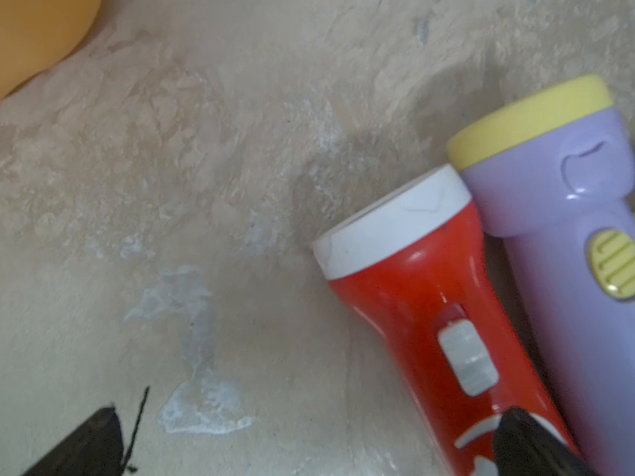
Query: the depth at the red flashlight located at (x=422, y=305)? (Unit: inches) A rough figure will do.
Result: ~4 inches
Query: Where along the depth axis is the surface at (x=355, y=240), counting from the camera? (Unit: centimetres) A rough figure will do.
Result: ~10 centimetres
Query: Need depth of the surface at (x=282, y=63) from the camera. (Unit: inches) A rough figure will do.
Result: ~6 inches
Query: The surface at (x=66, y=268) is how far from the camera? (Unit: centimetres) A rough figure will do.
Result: ~15 centimetres
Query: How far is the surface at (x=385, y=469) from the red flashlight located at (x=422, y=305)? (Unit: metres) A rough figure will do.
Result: ~0.07 metres
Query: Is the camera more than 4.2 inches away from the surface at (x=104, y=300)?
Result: Yes
